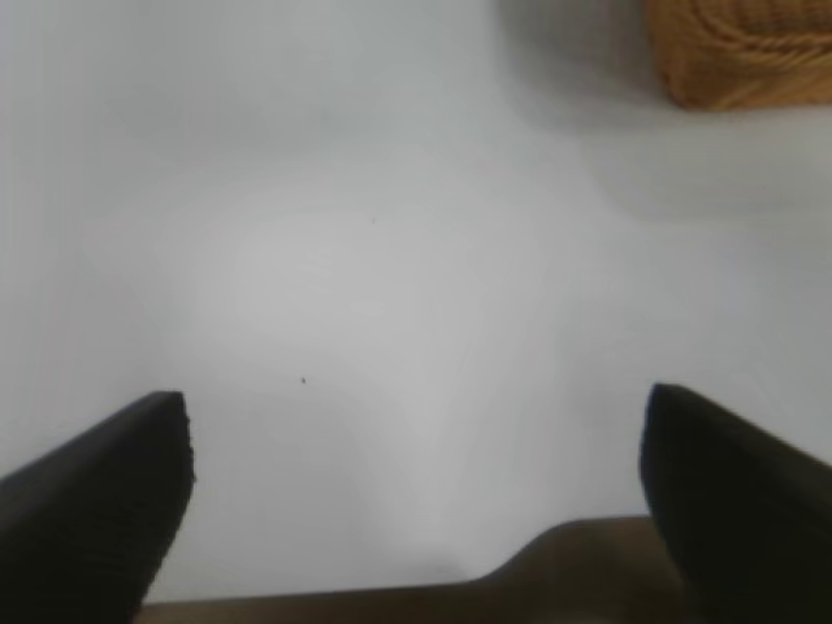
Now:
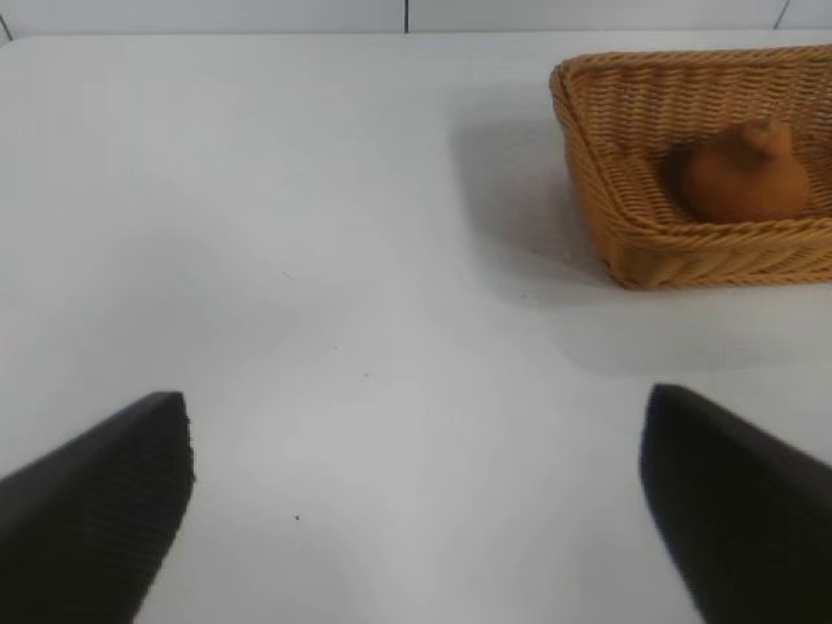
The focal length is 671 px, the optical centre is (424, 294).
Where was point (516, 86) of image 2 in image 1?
out of view
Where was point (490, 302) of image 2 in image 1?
[522, 126]
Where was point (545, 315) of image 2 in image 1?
[586, 142]
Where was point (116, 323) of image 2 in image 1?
[89, 151]
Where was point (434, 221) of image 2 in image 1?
[458, 19]
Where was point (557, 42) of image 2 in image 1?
out of view
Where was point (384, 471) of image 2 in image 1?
[399, 326]
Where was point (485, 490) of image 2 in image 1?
[509, 348]
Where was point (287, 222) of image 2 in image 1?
[280, 21]
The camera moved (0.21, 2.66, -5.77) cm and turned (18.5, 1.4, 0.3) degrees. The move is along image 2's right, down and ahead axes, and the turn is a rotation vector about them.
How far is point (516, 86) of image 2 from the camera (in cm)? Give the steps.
Match in image 1: out of view, so can't triangulate
Estimated depth ≈ 63.8 cm
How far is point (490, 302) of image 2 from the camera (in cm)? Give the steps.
Match in image 1: (522, 126)
Lens distortion: small
Corrected for the turn = (522, 126) rotated by (-18.5, -1.4, -0.3) degrees = (502, 346)
Disparity in y = 346 - 302 = 44 px
Pixels from centre = 346 - 294 = 52 px
Depth = (focal length * move down - pixels from centre * move ahead) / disparity = (671 * 2.66 - 52 * (-5.77)) / 44 = (1784.86 - (-300.04)) / 44 = 2084.9 / 44 = 47.4 cm
